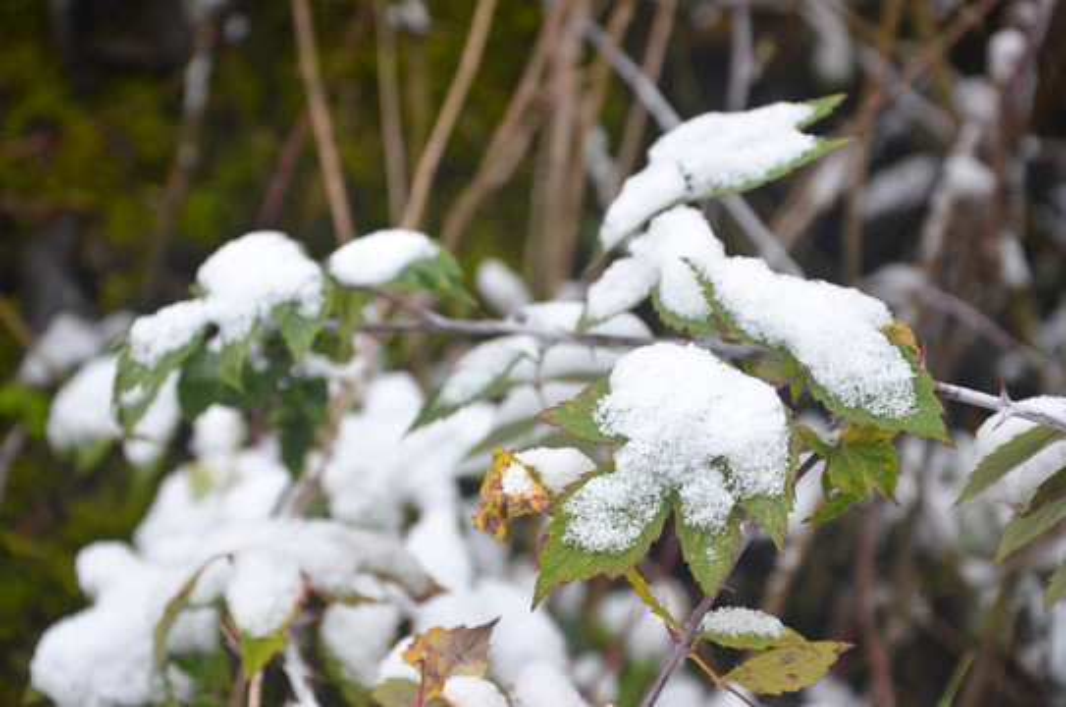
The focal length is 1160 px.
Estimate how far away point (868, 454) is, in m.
0.278
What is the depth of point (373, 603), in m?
0.384
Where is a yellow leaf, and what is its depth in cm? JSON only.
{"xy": [788, 666], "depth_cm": 27.7}
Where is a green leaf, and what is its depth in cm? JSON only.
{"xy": [586, 560], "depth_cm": 25.5}
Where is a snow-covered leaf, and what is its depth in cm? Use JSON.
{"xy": [717, 162], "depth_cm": 34.5}
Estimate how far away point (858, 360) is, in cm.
27.2
